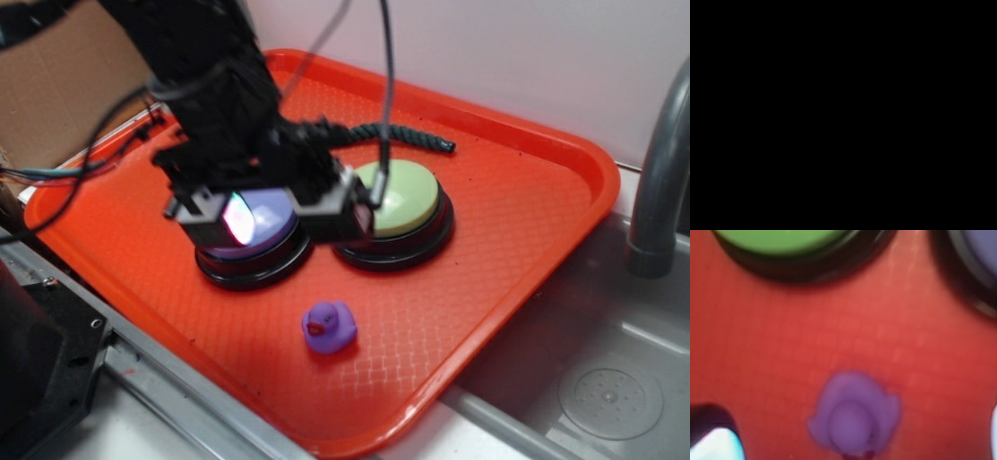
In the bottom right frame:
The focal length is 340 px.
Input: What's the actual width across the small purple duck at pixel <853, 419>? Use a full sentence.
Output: Edge to edge, the small purple duck at pixel <853, 419> spans 3.2 centimetres.
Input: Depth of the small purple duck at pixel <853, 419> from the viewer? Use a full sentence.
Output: The small purple duck at pixel <853, 419> lies at roughly 11.7 centimetres from the camera.
